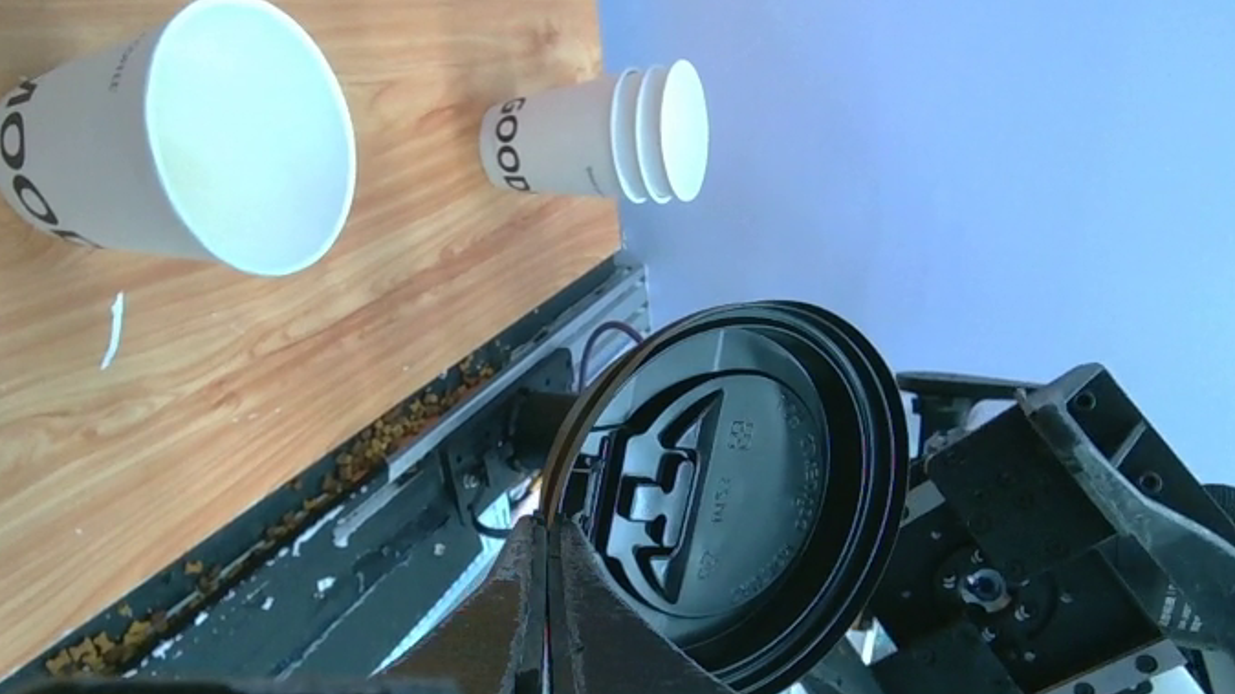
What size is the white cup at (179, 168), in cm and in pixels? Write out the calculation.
True size ≈ 12.0 cm
Endpoints: (48, 231), (342, 90)
Size in the image = √((342 − 48)² + (231 − 90)²) = 326 px
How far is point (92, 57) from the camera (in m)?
0.255
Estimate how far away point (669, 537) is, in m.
0.166
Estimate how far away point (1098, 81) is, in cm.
62.8
